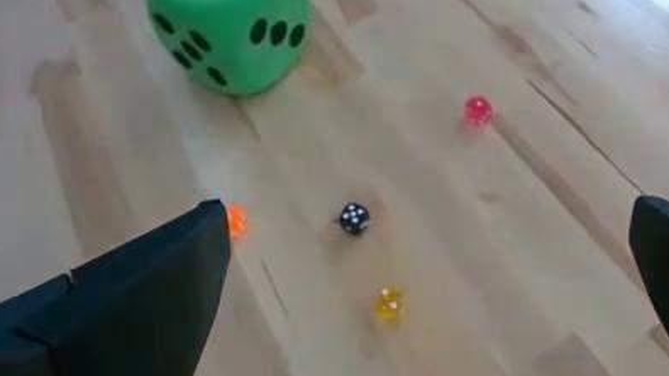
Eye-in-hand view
1. In order to align with the bright green die at (229, 2), should the arm translate left or right?
Left
2. Along the line the hand is pointing, how far ahead of the fingertips does the bright green die at (229, 2) lie? Roughly is fine.
Approximately 9 in
